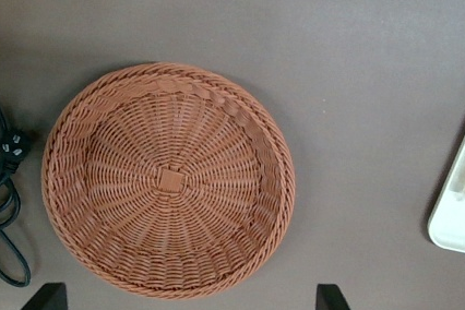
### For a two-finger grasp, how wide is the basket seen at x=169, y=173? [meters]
About 0.289 meters, judging by the image.

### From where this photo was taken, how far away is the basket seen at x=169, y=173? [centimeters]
Depth: 52.4 centimeters.

